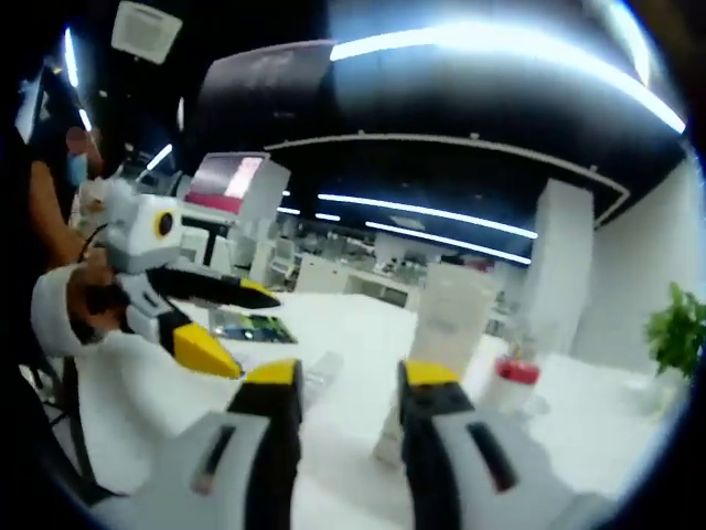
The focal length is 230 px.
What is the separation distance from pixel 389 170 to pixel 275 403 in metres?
4.182

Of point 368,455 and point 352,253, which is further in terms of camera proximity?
point 352,253

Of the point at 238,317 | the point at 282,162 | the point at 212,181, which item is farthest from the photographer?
the point at 282,162

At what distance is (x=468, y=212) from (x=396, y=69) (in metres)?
3.270

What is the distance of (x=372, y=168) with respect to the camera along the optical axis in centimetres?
398.6

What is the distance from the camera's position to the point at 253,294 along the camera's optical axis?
0.717 feet

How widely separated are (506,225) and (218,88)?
4.746m

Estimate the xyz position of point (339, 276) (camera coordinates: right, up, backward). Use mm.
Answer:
(-143, -175, -2792)

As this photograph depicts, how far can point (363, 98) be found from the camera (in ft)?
7.335

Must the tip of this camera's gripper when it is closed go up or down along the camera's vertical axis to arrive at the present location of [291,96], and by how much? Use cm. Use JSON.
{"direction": "up", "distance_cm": 56.9}

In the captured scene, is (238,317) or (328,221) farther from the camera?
(328,221)

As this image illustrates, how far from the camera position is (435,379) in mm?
84

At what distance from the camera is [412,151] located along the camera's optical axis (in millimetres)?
3018

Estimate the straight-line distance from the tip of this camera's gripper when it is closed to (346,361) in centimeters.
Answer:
26.2

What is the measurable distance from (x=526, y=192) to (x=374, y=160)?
2571 millimetres

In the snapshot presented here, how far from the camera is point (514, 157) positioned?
2.084 metres

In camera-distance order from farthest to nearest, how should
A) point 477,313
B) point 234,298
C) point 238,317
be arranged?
point 238,317 → point 234,298 → point 477,313

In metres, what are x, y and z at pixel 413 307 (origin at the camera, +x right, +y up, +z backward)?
(0.642, -0.469, -2.300)

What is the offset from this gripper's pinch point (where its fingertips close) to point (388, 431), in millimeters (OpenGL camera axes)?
(20, -86, -26)

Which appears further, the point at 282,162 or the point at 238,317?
the point at 282,162

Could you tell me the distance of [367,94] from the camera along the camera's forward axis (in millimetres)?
2130

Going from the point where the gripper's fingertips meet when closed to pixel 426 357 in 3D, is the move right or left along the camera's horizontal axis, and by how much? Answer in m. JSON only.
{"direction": "right", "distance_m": 0.044}

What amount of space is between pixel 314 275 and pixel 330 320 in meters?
2.414

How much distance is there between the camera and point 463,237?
4753 millimetres

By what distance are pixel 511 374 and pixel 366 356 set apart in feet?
1.057

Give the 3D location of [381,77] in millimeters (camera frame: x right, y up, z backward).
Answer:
(310, 1896, -1808)

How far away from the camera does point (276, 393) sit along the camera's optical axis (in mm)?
73
